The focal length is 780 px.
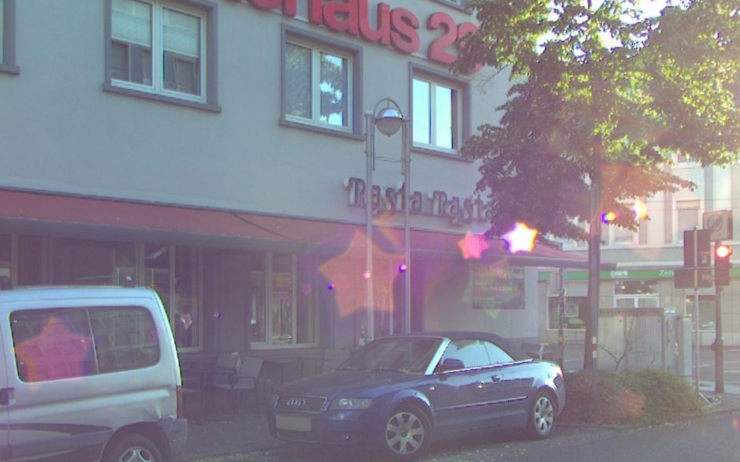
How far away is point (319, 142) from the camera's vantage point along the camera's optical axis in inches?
558

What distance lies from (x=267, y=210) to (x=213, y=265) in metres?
1.34

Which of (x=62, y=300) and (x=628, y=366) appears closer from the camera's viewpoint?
(x=62, y=300)

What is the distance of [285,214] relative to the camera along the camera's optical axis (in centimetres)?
1318

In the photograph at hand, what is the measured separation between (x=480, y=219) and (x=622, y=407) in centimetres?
646

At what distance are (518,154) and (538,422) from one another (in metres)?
5.14

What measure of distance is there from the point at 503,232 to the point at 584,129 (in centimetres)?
208

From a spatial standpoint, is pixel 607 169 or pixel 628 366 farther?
pixel 607 169

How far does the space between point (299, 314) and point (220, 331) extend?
238 centimetres

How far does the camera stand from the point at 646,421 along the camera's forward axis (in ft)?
38.1

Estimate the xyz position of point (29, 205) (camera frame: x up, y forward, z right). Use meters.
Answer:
(0.31, 8.80, -4.03)

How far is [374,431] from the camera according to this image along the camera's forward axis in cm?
811

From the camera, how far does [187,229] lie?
31.6 feet

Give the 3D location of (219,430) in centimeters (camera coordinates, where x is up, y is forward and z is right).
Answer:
(-242, 951, -190)

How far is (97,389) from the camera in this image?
5.84m

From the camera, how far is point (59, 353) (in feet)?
20.1

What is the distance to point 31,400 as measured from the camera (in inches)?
212

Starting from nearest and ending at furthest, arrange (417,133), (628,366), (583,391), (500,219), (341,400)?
(341,400), (583,391), (628,366), (500,219), (417,133)

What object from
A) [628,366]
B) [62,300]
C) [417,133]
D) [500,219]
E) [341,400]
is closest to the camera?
[62,300]

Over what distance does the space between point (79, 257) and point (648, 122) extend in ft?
27.7

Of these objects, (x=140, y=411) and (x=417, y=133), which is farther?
(x=417, y=133)

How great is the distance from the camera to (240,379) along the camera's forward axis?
11.2 metres

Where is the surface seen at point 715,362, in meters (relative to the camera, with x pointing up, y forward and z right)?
(-3.70, 24.00, 9.80)
